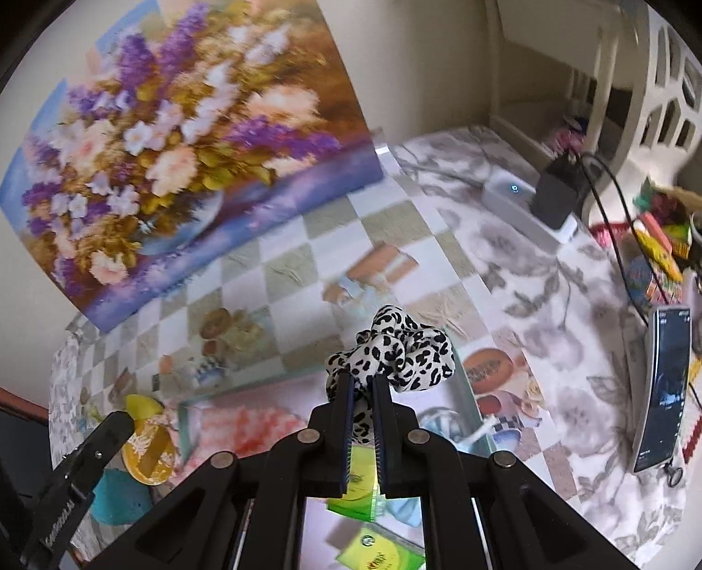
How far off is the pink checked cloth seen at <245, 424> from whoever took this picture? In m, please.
0.206 metres

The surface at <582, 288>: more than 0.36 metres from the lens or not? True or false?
False

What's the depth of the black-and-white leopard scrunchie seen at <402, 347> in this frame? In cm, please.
13.4 centimetres

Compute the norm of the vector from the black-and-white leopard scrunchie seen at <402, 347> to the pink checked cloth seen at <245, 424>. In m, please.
0.163 metres

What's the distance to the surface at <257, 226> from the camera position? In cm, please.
36.3 centimetres

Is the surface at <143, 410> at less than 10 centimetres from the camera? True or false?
False

